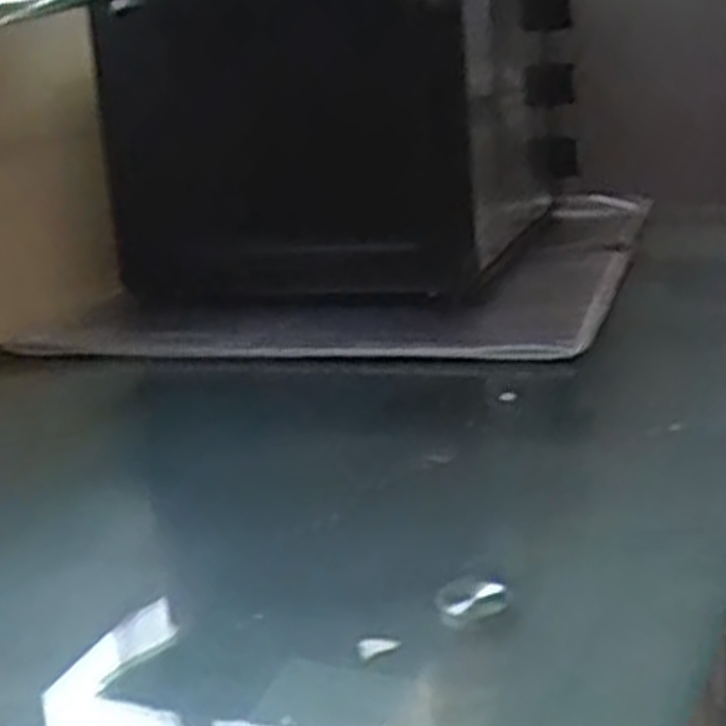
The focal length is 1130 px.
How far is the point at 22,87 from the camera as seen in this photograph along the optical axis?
944 millimetres

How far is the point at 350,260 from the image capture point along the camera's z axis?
2.968 ft

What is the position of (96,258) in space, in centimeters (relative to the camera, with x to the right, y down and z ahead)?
(-23.2, -9.1, 98.5)

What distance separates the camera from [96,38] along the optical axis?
3.016 feet

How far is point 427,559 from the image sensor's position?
138.1cm

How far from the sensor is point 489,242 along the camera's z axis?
1.310 m

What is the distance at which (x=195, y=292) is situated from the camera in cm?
97.9

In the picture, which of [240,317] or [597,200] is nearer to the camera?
[240,317]

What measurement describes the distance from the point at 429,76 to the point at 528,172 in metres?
0.463

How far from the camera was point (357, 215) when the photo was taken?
0.886 meters

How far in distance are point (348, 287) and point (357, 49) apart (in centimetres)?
19.7

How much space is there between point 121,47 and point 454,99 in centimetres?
28.7

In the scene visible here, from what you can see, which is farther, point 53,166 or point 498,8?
point 498,8

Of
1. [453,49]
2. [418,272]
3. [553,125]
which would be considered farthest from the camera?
[553,125]

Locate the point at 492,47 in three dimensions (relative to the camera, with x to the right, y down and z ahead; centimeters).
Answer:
(14.8, -35.9, 125.8)

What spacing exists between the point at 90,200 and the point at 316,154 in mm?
220

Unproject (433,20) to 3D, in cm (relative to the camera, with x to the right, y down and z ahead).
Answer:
(4.9, -24.0, 77.6)

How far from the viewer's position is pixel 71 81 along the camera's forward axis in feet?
3.072

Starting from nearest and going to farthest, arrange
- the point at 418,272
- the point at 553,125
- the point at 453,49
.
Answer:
the point at 453,49 → the point at 418,272 → the point at 553,125

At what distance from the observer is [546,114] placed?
1210mm

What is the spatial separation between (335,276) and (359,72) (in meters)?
0.174

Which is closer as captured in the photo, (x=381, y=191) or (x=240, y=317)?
(x=381, y=191)

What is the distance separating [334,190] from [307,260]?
0.070 meters
